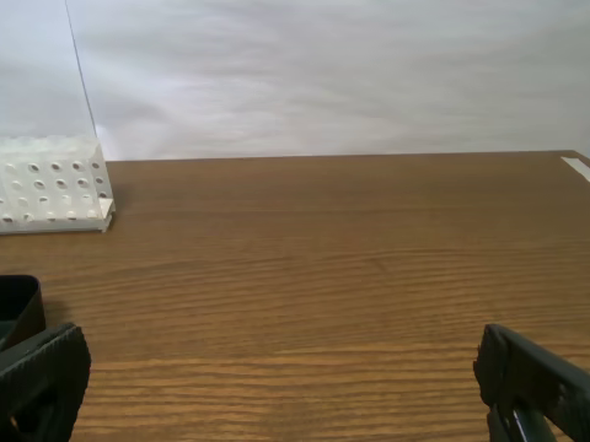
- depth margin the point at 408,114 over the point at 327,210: 12.6 cm.
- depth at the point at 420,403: 27.7 cm.
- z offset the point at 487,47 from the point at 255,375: 28.9 cm.
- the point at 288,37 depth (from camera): 54.2 cm.
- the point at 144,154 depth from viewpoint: 60.4 cm.
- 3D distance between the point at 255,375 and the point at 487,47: 55.3 cm.
